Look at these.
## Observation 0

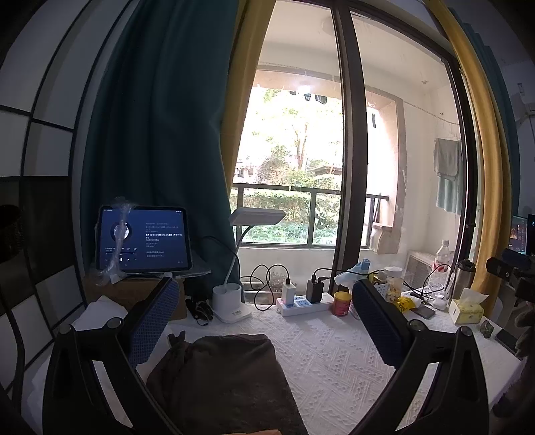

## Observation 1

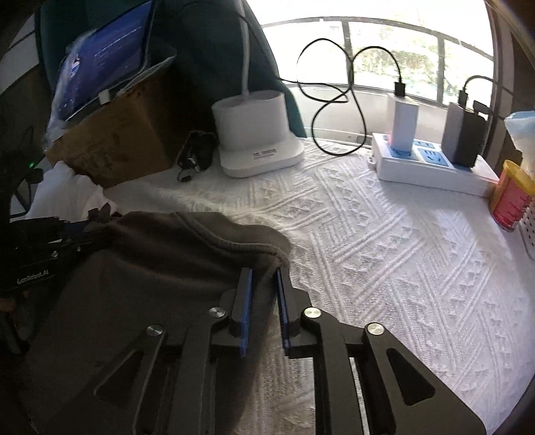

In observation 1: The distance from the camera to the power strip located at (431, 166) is 15.9 cm.
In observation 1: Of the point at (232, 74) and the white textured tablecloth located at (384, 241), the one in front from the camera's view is the white textured tablecloth located at (384, 241).
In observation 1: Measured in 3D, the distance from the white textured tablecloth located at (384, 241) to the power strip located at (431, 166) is 10.8 cm.
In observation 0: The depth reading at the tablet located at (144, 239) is 43.5 cm.
